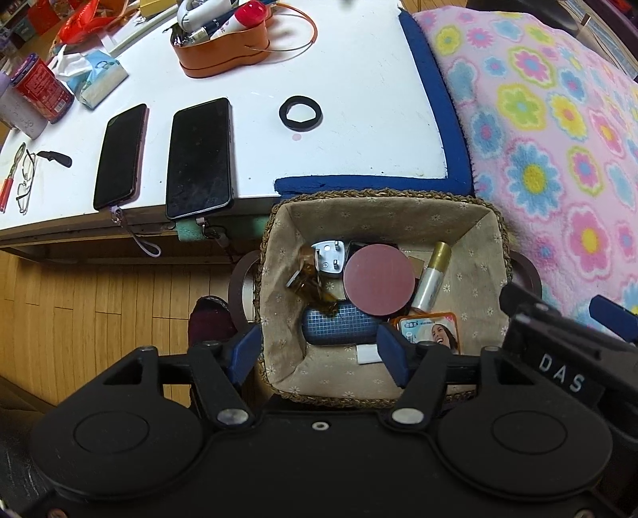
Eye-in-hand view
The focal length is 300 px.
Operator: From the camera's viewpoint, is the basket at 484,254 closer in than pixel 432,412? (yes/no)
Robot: no
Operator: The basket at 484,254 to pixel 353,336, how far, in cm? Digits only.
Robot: 15.9
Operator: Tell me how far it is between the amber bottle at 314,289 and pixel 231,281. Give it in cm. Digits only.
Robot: 9.3
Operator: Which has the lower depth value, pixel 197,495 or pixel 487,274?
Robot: pixel 197,495
